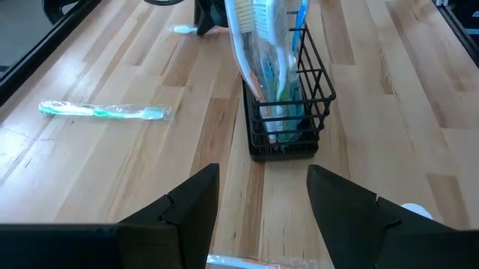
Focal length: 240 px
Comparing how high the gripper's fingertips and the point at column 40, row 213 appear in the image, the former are higher.
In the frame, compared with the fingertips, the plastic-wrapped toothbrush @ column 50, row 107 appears higher.
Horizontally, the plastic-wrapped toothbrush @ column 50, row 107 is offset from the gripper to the left.
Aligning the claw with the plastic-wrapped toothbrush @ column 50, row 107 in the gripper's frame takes 29.0 cm left and 2.5 cm down.
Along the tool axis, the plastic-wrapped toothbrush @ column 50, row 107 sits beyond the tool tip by 24.6 cm.
